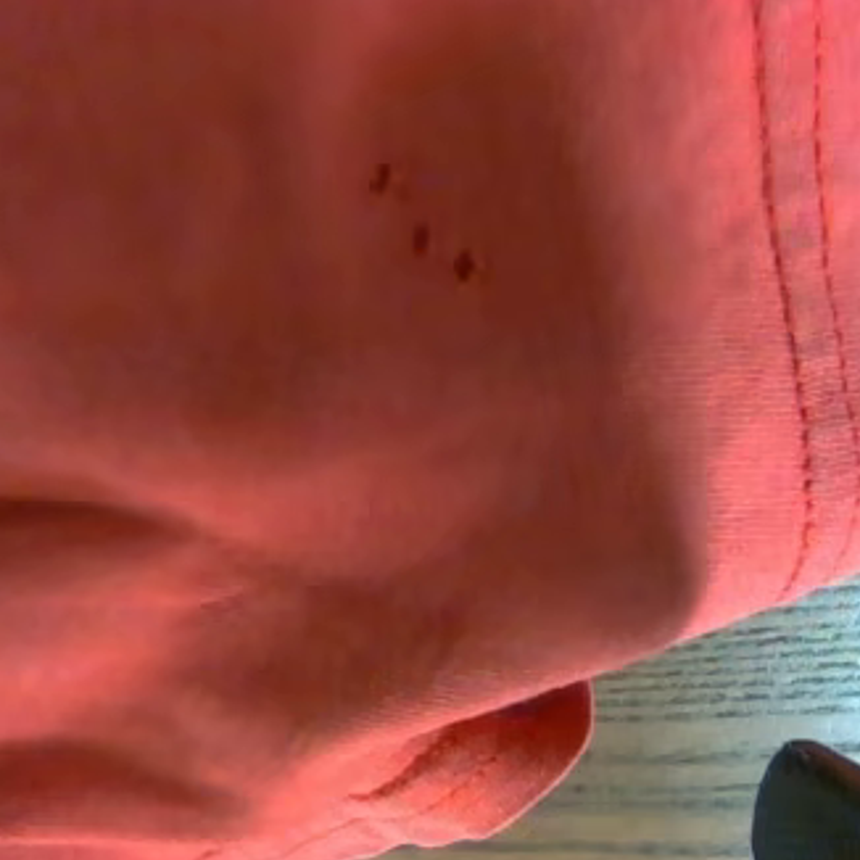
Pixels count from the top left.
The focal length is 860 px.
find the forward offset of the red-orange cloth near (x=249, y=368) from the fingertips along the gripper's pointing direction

About 1.7 inches

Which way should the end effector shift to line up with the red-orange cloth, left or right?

Left

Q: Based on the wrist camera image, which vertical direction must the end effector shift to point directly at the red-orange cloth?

Up

